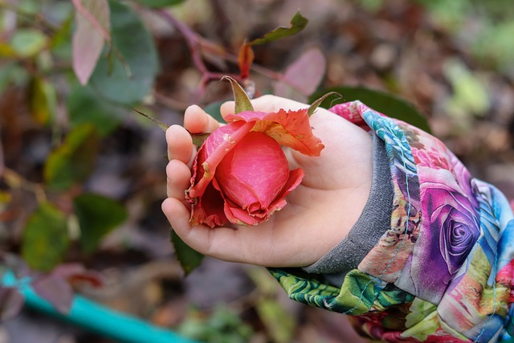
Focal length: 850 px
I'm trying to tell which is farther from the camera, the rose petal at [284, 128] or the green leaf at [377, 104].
green leaf
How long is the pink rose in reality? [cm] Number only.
6.3
